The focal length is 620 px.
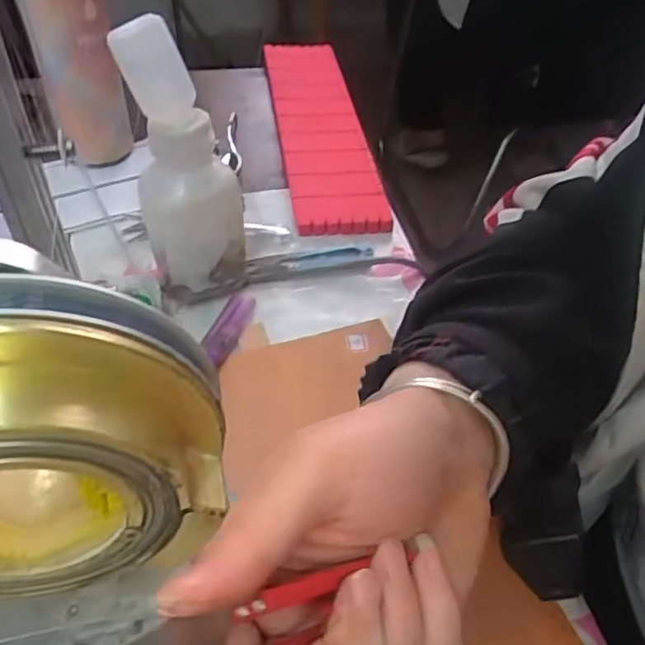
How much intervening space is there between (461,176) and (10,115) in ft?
4.84

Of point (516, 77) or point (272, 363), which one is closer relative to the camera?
point (272, 363)

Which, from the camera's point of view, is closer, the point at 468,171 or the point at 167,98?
the point at 167,98

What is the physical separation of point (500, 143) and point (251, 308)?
1127 mm

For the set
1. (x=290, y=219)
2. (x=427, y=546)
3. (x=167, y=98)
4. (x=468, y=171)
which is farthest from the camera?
(x=468, y=171)

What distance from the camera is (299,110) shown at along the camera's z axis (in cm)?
63.0

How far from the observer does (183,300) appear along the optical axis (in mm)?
445

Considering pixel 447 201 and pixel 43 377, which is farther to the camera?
pixel 447 201

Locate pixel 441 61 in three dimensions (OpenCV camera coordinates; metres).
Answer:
(0.249, -0.545, 1.301)

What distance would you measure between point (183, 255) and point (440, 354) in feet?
0.73

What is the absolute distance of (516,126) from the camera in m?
1.40

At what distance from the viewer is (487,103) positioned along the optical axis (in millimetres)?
1334

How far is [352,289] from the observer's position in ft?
1.54

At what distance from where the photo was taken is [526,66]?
1.26 meters

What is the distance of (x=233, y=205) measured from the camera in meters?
0.42

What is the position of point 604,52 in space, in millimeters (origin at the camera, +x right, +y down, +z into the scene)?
(582, -558, 1286)

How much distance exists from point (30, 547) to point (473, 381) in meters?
0.17

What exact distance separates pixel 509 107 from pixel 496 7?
23.8 cm

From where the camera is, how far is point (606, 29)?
123.3 centimetres

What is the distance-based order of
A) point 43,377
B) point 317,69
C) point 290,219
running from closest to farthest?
point 43,377
point 290,219
point 317,69

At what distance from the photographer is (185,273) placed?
1.389 ft

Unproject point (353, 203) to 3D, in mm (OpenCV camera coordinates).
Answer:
(26, -100, 525)

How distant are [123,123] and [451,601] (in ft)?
1.62
